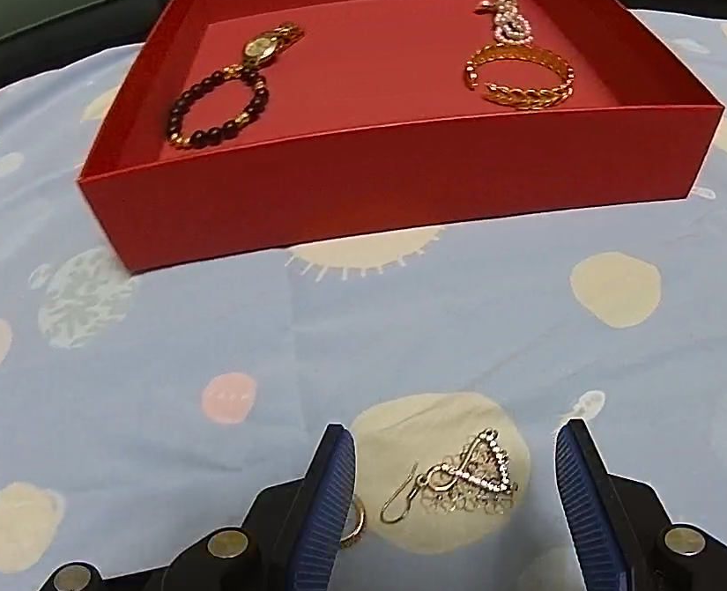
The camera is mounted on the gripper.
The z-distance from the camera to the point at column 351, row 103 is 26.4cm.
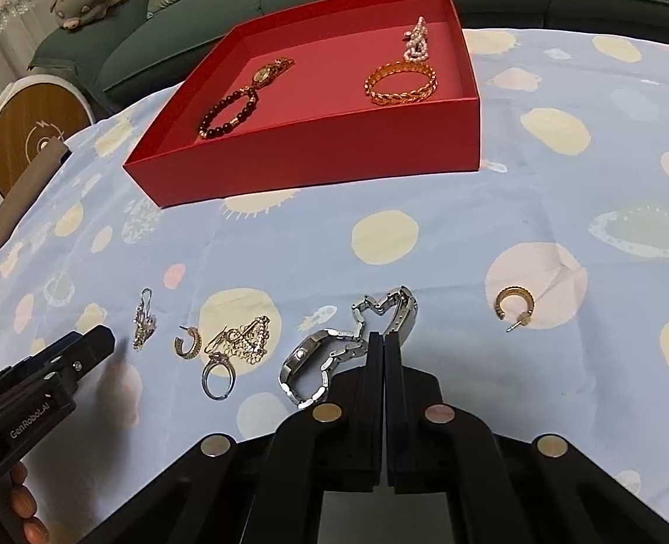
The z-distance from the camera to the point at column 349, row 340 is 15.9cm.
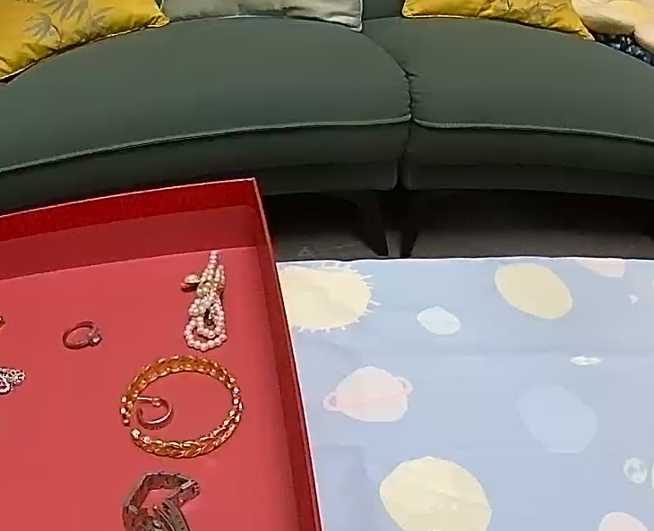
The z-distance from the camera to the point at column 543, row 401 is 25.5cm.
